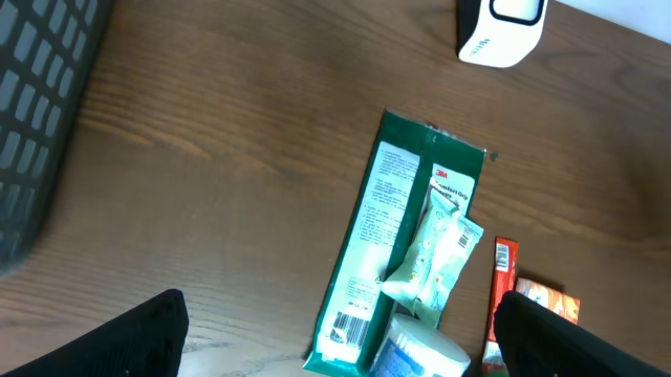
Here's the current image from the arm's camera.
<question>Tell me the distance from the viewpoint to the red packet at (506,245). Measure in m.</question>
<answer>0.426 metres</answer>
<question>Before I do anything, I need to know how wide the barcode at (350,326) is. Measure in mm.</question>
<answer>34 millimetres</answer>
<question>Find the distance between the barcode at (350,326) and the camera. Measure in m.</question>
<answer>0.362 metres</answer>
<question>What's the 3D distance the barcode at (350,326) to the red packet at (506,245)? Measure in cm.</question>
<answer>22.2 centimetres</answer>
